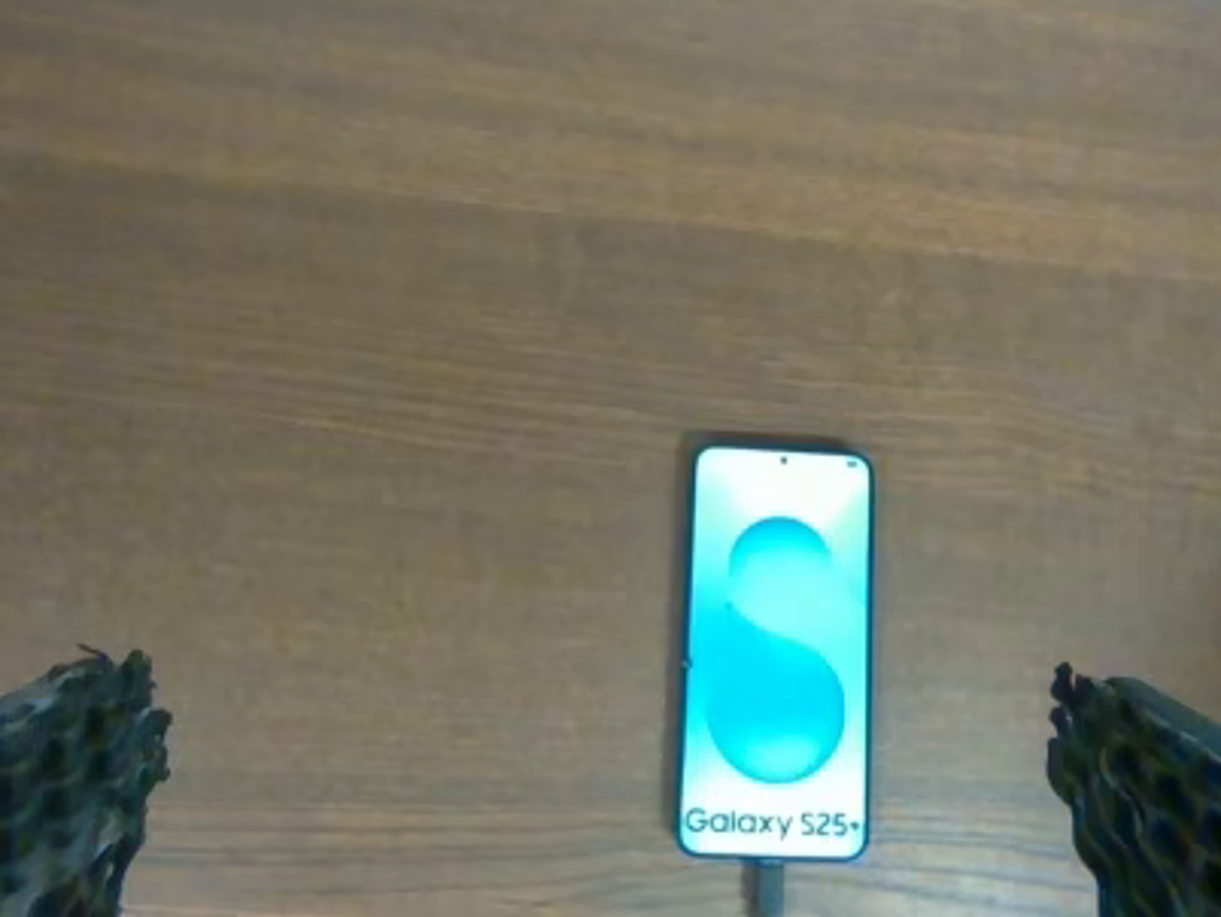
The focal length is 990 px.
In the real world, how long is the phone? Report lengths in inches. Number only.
6.3
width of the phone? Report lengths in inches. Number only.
2.9
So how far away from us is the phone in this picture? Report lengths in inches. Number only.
15.8
